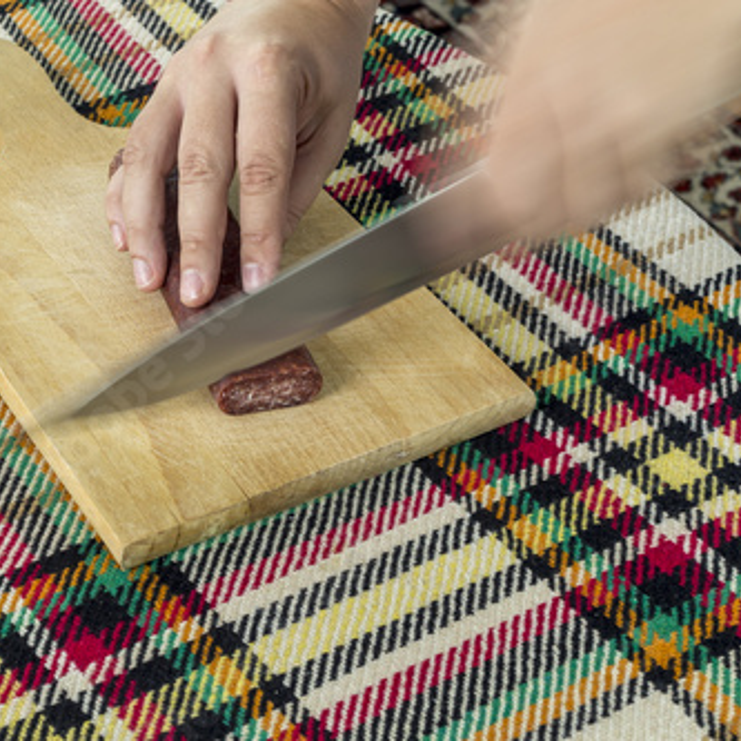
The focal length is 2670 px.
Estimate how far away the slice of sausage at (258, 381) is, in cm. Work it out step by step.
Edge pixels: (168, 177), (297, 406)
True size ~ 10.5 cm
Apparent size = sqrt((297 - 168)**2 + (406 - 177)**2) = 263 px
Depth = focal length * true size / apparent size = 2670 * 10.5 / 263 = 106.6 cm
